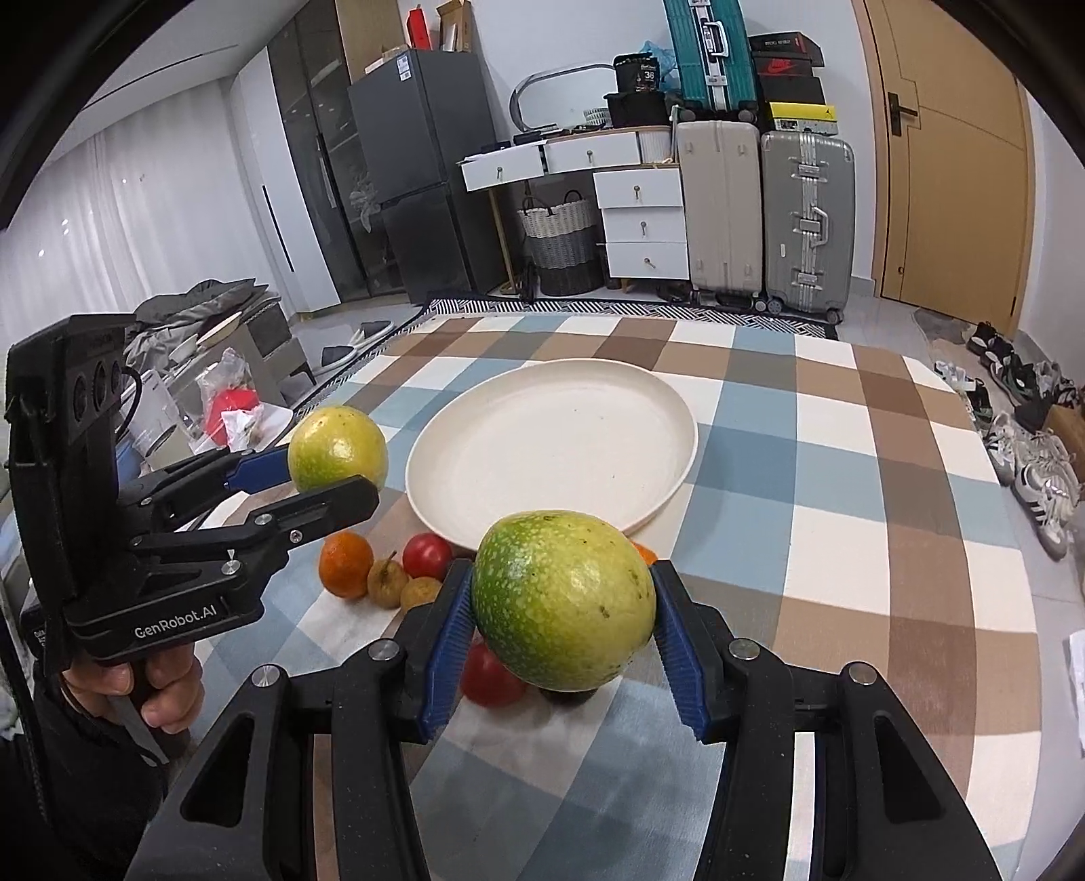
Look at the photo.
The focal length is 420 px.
the greener citrus span across:
4.8cm.
